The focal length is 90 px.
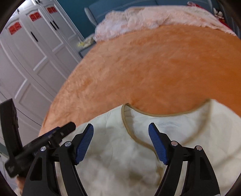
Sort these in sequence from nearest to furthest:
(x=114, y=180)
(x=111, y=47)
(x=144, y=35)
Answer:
(x=114, y=180) → (x=144, y=35) → (x=111, y=47)

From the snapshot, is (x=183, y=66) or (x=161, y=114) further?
(x=183, y=66)

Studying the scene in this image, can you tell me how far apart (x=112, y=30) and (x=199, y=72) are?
873mm

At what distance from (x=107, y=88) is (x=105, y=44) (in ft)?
2.023

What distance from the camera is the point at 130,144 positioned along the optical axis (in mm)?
150

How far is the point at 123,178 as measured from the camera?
11.5 cm

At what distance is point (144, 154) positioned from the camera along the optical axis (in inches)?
5.14

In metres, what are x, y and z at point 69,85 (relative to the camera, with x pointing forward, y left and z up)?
(0.466, 0.288, 0.089)

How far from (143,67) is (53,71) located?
1189 mm

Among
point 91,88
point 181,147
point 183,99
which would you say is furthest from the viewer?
point 91,88

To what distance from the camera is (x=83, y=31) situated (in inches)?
48.99

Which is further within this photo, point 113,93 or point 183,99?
point 113,93

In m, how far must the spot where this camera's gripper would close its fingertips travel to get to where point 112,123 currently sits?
0.055

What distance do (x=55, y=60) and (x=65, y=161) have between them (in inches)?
54.42

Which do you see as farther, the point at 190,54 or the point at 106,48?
the point at 106,48

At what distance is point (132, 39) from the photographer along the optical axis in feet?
1.750

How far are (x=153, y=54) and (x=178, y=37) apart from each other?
9.21 inches

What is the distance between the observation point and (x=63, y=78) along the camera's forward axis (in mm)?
1098

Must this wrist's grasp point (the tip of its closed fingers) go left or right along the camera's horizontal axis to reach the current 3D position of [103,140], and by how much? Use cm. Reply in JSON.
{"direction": "left", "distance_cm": 3.7}

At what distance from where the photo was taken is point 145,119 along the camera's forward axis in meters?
0.177

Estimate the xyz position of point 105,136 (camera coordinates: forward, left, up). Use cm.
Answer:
(17.3, 3.1, -6.7)

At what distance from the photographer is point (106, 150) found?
0.156m

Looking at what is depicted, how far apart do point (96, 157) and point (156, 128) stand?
0.129 meters

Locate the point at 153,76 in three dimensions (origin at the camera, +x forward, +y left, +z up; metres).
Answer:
(0.253, -0.093, 0.073)

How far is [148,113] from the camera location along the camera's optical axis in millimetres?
191

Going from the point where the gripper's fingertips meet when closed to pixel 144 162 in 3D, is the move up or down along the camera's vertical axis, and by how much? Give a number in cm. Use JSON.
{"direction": "down", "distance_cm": 6.0}

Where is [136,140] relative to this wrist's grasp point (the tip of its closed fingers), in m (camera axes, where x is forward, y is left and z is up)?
(0.023, -0.026, -0.031)
